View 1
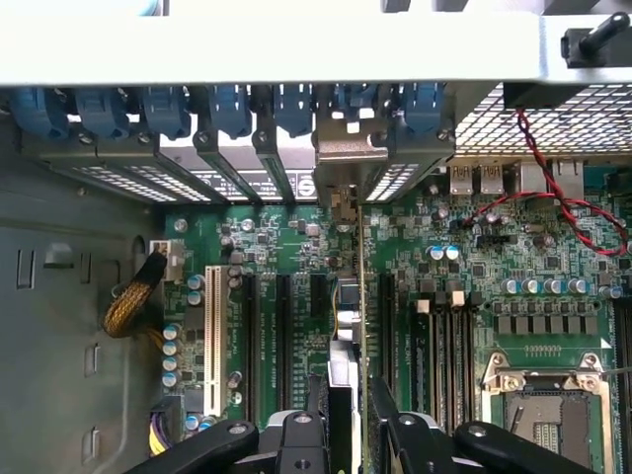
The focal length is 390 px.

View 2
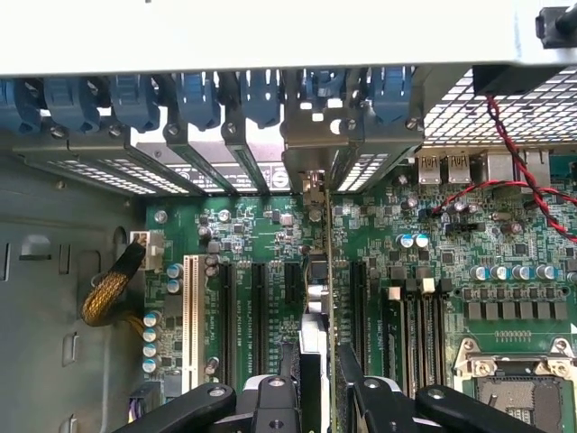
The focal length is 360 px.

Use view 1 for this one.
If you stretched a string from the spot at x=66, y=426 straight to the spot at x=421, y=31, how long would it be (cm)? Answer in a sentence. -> The vector from the spot at x=66, y=426 to the spot at x=421, y=31 has a length of 19.2 centimetres.
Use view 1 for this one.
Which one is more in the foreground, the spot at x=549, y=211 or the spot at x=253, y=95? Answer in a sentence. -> Looking at the spot at x=549, y=211 and the spot at x=253, y=95, the camera sits closer to the spot at x=253, y=95.
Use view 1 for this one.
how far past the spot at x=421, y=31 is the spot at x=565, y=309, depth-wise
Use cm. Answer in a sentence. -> With the spot at x=421, y=31 set to zero depth, the spot at x=565, y=309 sits at 14.3 centimetres.
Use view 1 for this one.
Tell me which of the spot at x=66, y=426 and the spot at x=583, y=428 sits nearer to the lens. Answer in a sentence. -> Between the spot at x=66, y=426 and the spot at x=583, y=428, the lens is nearest to the spot at x=66, y=426.
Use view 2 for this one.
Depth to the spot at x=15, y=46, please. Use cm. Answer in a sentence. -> Measured from the camera, the spot at x=15, y=46 is 8.1 centimetres away.
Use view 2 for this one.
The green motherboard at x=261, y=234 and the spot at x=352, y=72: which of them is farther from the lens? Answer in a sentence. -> Out of the green motherboard at x=261, y=234 and the spot at x=352, y=72, the one further from the camera is the green motherboard at x=261, y=234.
